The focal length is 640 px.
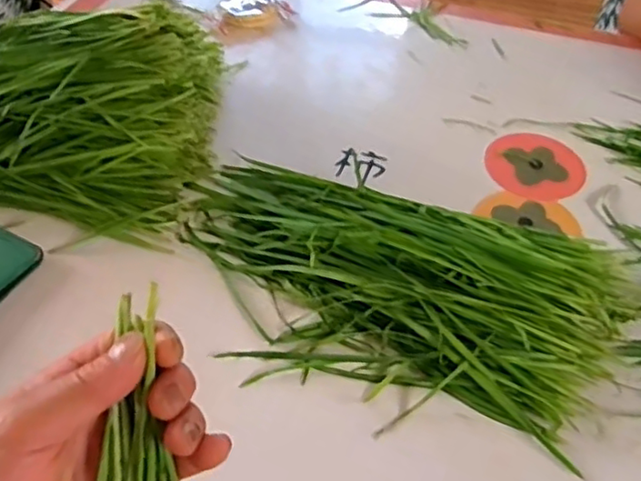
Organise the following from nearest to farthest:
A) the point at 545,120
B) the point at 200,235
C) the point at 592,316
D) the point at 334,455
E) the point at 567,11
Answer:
the point at 334,455 → the point at 592,316 → the point at 200,235 → the point at 545,120 → the point at 567,11

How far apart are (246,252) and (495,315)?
0.202 m

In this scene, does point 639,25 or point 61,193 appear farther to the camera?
point 639,25

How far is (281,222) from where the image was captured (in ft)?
1.746

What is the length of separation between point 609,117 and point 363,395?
439mm

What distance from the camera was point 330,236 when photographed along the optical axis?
1.681ft

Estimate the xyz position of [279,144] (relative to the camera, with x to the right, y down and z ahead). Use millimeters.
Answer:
(-41, -95, 638)

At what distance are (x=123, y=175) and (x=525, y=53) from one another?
1.641 ft

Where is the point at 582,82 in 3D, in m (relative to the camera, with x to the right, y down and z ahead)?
(0.294, -0.178, 0.739)

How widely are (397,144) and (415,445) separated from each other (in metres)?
0.320

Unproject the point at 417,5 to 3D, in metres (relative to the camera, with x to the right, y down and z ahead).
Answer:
(0.127, -0.310, 0.858)

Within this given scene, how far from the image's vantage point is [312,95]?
70.2 cm

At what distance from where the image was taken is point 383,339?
478mm

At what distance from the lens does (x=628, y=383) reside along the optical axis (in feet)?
1.532

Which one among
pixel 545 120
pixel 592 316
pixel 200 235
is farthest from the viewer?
pixel 545 120

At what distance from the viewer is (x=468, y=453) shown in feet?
1.413

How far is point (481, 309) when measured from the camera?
18.85 inches

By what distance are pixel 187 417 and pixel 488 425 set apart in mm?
260

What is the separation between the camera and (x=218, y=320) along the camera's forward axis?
1.604ft

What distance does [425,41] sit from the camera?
30.86 inches

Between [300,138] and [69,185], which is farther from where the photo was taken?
[300,138]

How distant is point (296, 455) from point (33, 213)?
316 millimetres

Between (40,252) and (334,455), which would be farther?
(40,252)
